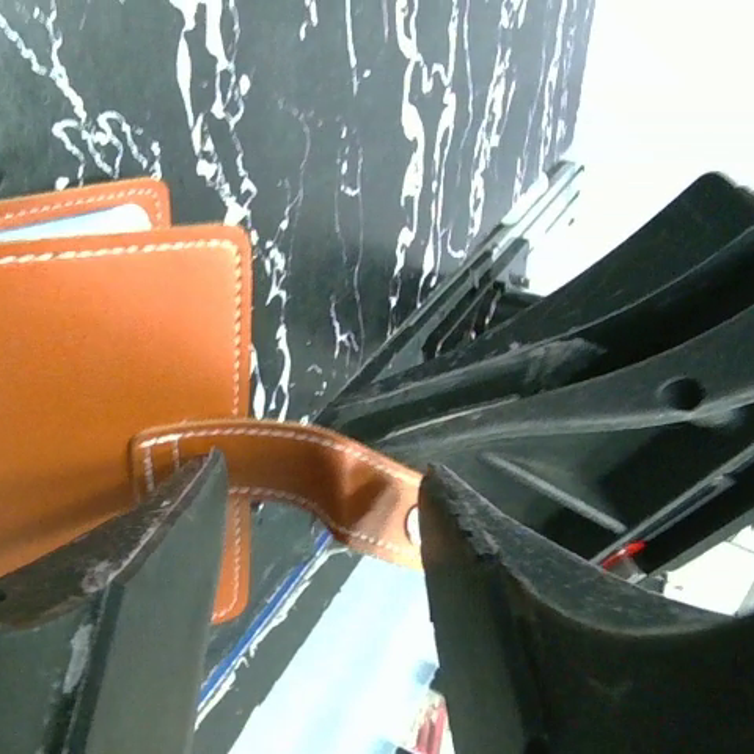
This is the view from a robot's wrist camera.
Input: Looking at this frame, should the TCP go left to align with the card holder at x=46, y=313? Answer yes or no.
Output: yes
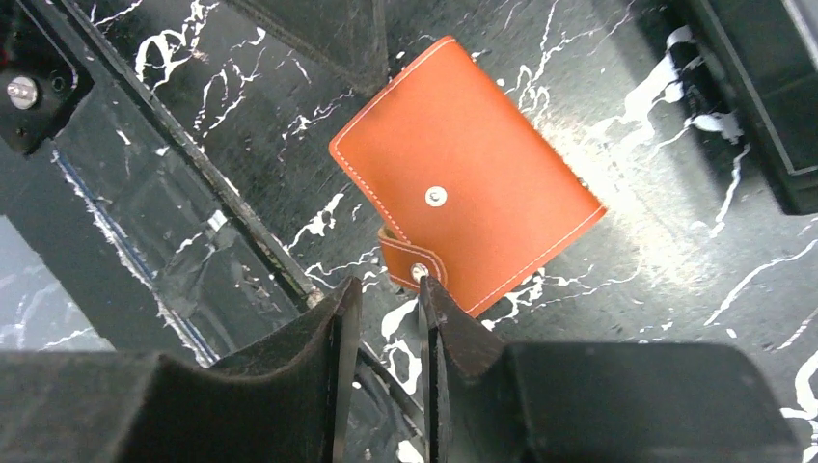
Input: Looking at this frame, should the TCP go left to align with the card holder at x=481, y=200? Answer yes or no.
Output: no
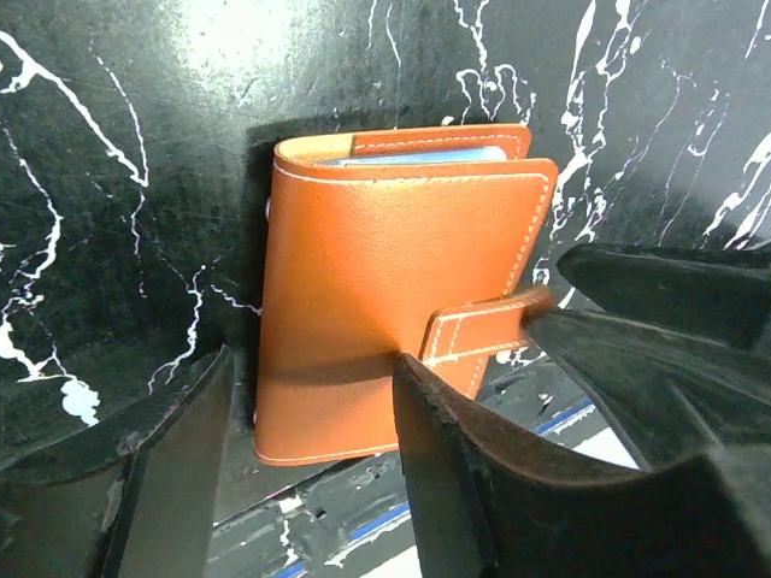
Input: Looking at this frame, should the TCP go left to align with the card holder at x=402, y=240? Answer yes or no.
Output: no
